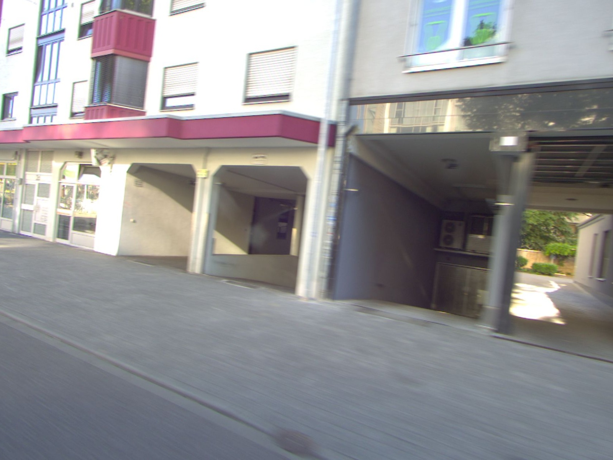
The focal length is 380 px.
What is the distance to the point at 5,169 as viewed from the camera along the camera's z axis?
16.2 meters

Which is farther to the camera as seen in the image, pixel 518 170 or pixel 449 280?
pixel 449 280

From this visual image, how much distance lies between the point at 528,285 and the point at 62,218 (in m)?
21.4

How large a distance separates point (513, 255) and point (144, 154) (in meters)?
10.3

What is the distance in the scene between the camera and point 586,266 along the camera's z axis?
2075 centimetres

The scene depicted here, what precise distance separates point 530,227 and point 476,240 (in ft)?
85.4

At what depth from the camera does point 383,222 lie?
10982 mm

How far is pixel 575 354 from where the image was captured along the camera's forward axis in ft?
20.5

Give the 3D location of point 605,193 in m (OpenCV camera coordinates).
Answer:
(9.02, -1.06, 11.61)

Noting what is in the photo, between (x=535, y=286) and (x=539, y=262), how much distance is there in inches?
998

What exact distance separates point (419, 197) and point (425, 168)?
267 centimetres

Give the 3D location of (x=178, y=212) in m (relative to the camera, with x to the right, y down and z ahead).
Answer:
(-4.83, -0.63, 14.16)

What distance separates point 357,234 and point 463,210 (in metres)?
11.1

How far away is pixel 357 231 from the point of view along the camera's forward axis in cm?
935

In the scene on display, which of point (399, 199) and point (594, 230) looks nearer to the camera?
point (399, 199)

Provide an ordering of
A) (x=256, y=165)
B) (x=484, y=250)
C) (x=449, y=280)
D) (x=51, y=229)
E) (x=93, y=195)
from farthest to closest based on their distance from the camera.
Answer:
(x=449, y=280) > (x=484, y=250) > (x=93, y=195) > (x=51, y=229) > (x=256, y=165)

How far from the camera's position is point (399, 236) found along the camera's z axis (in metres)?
12.6

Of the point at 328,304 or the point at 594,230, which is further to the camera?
the point at 594,230

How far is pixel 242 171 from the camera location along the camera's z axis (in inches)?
430

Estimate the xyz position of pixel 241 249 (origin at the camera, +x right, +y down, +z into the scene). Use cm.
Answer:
(-305, 88, 1763)

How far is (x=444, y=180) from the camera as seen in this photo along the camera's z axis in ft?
44.3

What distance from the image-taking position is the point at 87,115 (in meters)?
11.9

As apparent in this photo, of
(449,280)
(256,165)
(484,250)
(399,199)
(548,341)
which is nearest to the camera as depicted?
(548,341)
